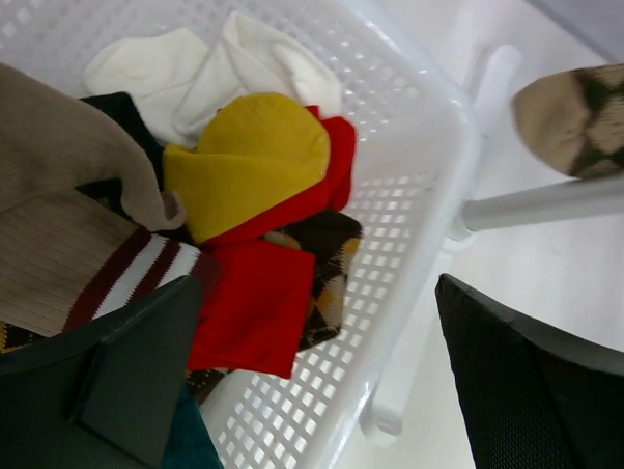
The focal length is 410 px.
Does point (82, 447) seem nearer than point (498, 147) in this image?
Yes

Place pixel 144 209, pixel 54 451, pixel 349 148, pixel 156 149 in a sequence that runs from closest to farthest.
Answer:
pixel 54 451
pixel 144 209
pixel 156 149
pixel 349 148

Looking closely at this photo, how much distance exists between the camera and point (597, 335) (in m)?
0.417

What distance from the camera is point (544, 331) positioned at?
92 mm

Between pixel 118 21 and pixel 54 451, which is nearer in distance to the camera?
pixel 54 451

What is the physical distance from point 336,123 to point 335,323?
137mm

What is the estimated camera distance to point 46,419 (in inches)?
2.66

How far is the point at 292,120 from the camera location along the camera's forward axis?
256mm

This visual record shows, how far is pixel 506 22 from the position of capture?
16.45 inches

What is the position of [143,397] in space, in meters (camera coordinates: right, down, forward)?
(-0.044, 0.042, 0.104)

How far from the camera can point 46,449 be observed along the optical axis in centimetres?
6.9

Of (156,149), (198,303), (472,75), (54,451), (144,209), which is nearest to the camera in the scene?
(54,451)

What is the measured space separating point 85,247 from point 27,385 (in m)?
0.169

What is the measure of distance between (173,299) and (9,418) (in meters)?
0.065

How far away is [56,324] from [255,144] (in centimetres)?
14.7

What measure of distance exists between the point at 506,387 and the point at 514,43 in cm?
43.5

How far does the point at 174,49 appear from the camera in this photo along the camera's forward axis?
0.286m

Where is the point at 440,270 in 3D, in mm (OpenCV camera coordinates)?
(107, 30, 338)

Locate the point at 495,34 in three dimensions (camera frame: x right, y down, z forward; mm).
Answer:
(189, -205, 411)

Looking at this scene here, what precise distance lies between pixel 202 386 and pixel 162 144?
0.522 feet

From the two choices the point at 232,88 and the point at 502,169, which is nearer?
the point at 232,88

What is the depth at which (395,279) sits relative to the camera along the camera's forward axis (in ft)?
0.765

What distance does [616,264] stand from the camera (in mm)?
436
